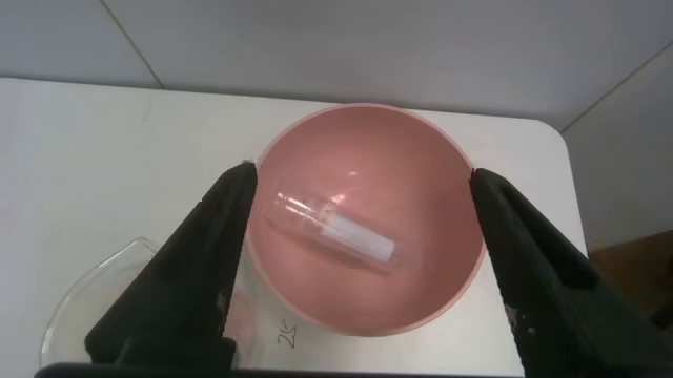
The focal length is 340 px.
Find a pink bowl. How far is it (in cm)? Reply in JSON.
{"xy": [374, 158], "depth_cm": 26.3}
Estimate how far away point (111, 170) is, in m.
0.295
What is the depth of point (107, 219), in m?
0.279
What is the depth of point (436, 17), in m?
0.230
